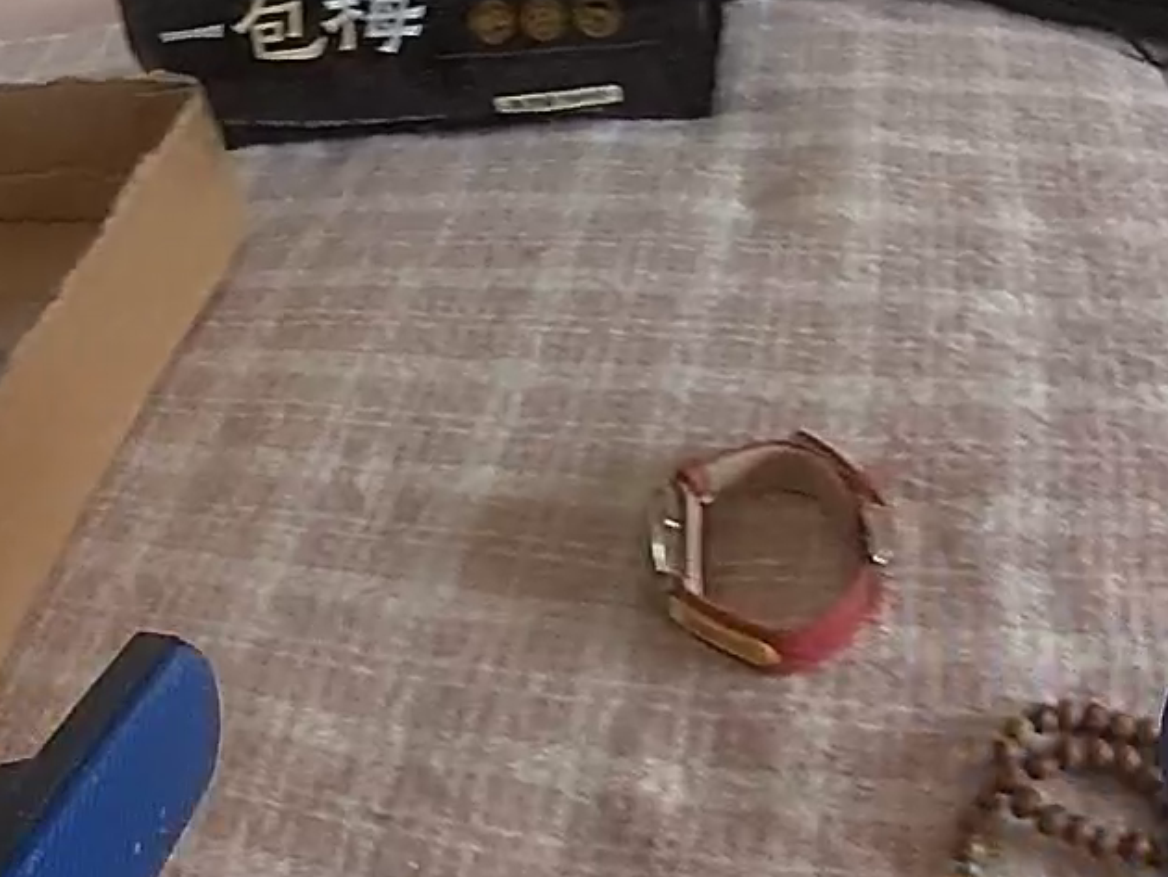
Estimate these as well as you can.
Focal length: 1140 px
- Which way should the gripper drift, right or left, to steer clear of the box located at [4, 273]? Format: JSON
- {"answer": "right"}
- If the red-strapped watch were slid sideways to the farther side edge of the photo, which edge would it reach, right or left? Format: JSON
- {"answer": "left"}
